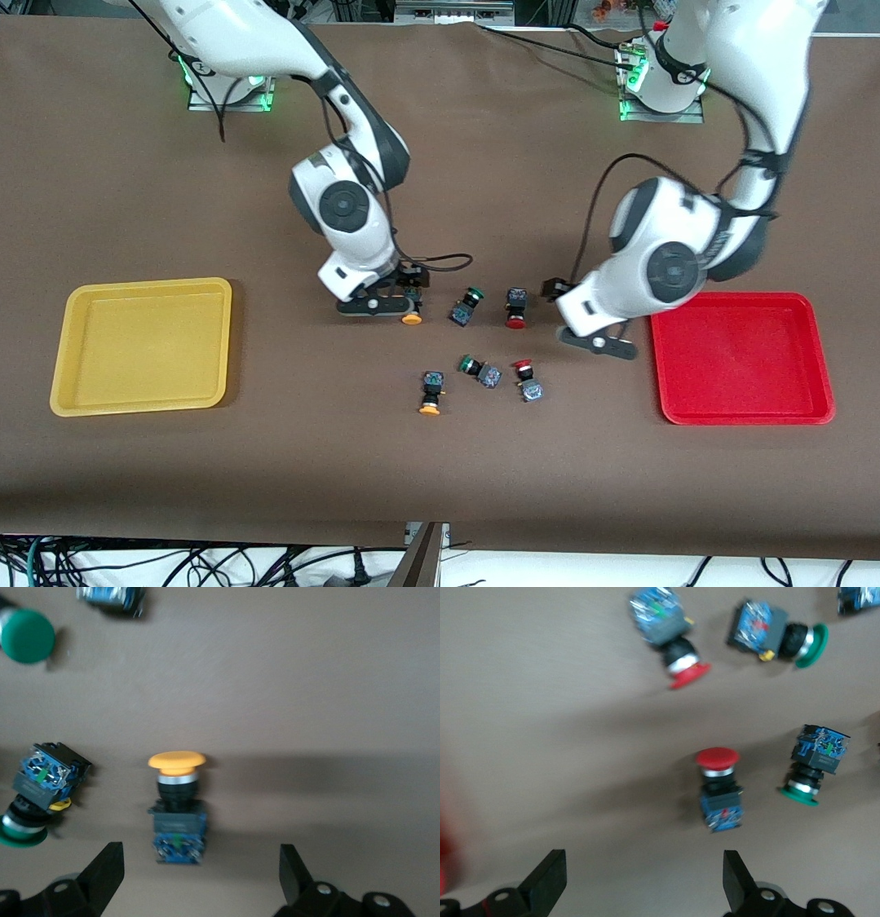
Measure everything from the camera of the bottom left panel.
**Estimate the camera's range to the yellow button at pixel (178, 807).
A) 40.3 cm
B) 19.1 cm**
B

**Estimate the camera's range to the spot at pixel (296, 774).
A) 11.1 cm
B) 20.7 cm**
B

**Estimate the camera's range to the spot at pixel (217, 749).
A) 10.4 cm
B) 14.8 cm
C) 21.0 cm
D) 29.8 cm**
C

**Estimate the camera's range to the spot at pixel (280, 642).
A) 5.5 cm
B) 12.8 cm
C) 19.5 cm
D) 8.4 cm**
C

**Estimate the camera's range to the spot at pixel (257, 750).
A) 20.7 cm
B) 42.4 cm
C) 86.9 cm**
A

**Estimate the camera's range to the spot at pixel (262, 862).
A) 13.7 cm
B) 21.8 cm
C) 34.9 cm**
B

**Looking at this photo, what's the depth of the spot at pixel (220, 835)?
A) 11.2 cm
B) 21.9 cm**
B

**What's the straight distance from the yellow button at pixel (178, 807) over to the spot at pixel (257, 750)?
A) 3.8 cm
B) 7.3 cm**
B

